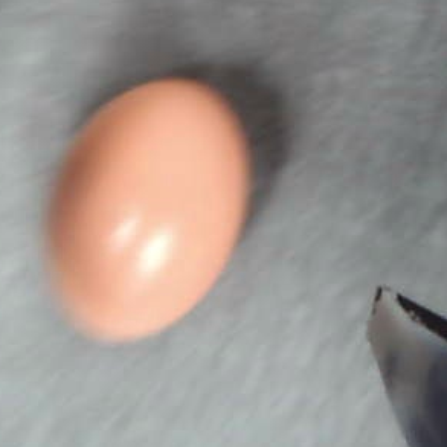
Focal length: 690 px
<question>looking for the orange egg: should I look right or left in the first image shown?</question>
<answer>left</answer>
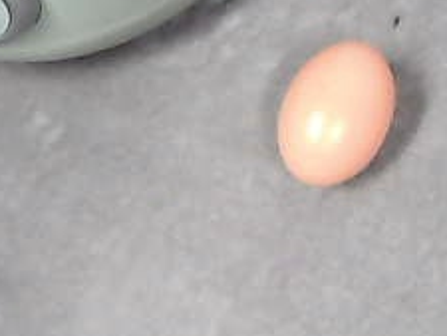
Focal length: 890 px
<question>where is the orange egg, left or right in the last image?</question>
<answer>right</answer>
